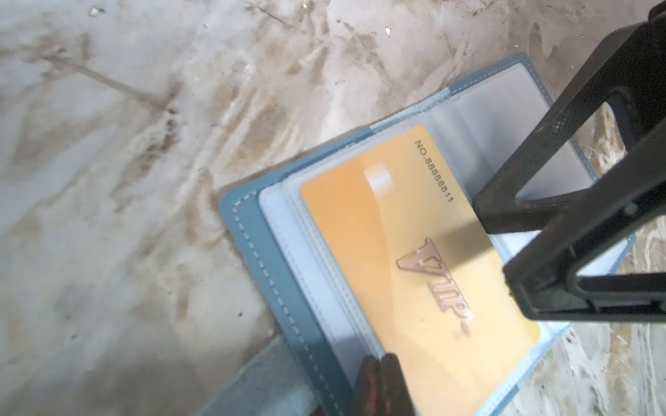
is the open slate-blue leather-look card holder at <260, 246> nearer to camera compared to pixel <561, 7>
Yep
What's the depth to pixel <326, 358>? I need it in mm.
99 mm
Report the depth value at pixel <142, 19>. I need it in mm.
116 mm
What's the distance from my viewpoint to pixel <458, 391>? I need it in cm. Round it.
10 cm
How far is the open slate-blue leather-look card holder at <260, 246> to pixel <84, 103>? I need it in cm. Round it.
6 cm
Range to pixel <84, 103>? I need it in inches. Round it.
4 in
